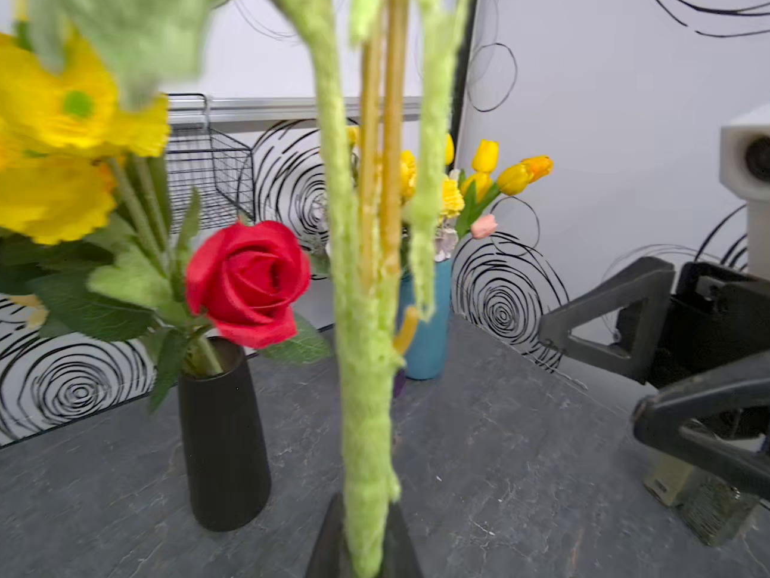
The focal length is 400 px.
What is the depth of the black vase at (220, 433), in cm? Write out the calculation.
Real size ≈ 8.2 cm
Edge pixels: (182, 439), (261, 428)
Size in pixels = √((261 - 182)² + (439 - 428)²) = 80 px
Distance = focal length · real size / size in pixels = 400 · 8.2 / 80 = 41.0 cm
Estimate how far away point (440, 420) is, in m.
0.650
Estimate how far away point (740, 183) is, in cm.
17.3
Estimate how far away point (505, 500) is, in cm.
53.4
